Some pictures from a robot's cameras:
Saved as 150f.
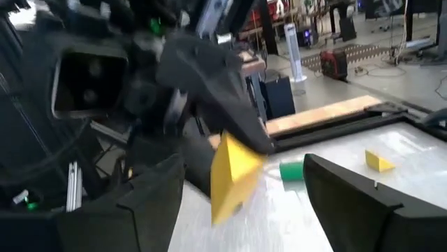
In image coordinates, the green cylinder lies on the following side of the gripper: right.
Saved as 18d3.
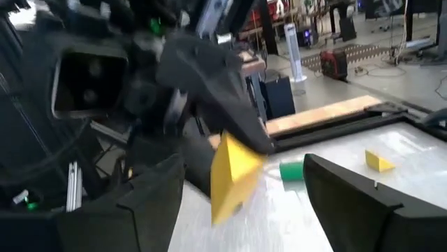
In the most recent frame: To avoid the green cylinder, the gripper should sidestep left.
